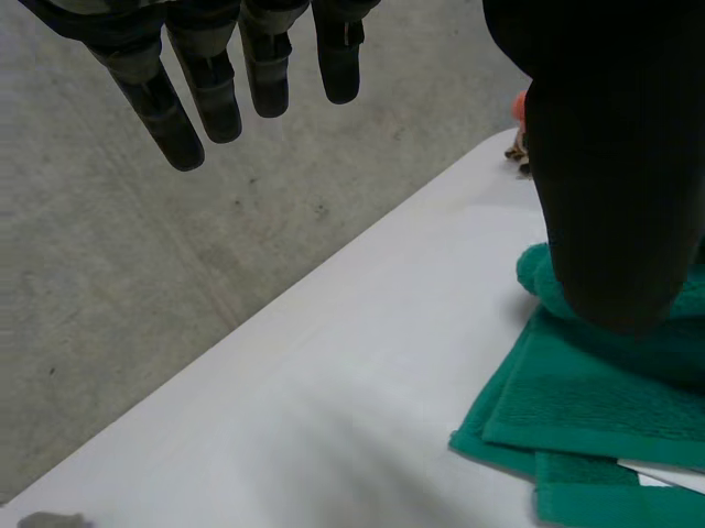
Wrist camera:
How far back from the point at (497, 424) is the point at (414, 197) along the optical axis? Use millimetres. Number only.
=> 501
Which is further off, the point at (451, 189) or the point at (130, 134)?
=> point at (451, 189)
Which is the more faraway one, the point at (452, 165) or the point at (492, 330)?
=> point at (452, 165)
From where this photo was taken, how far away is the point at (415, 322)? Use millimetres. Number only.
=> 423
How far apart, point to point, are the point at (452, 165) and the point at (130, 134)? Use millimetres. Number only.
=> 549
